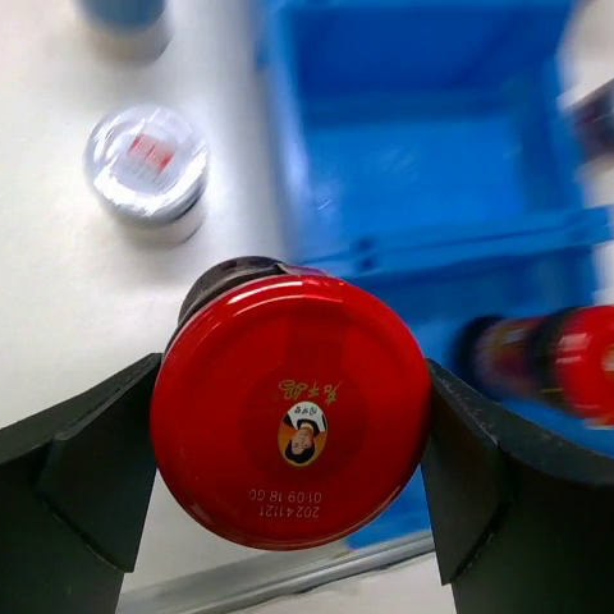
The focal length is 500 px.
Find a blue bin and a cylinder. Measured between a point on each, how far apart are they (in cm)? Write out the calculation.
Blue bin: at (427, 152), depth ≈ 40.5 cm
Cylinder: at (291, 403), depth ≈ 11.2 cm
Gap in the image plane ≈ 17.9 cm
Depth gap = 40.5 − 11.2 = 29.3 cm
Distance = √(gap in the image plane² + depth gap²) = √(17.9² + 29.3²) = 34.3 cm
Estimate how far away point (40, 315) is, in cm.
33.7
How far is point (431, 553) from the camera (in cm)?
38.4
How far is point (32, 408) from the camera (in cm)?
33.2
